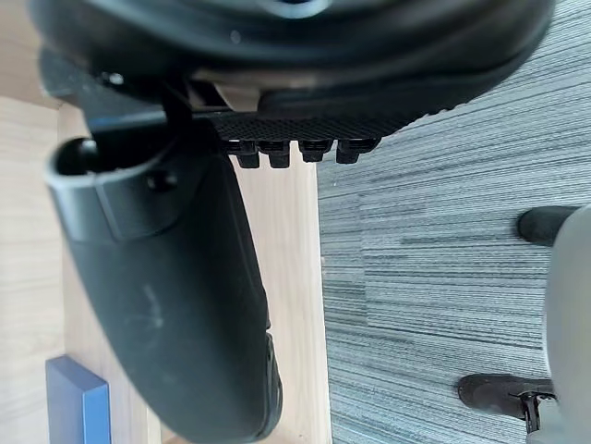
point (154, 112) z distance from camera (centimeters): 4.8
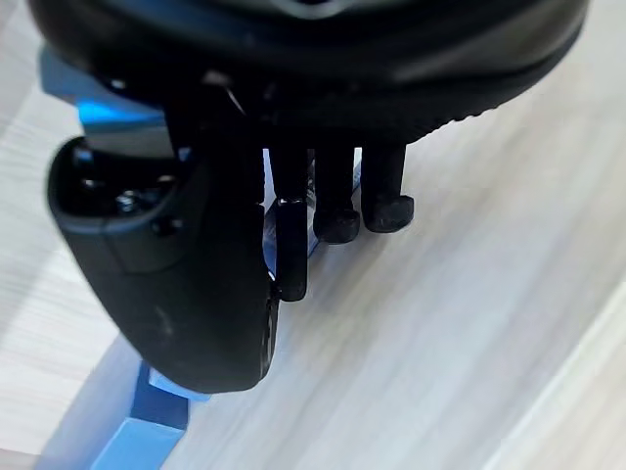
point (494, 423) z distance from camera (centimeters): 9.5
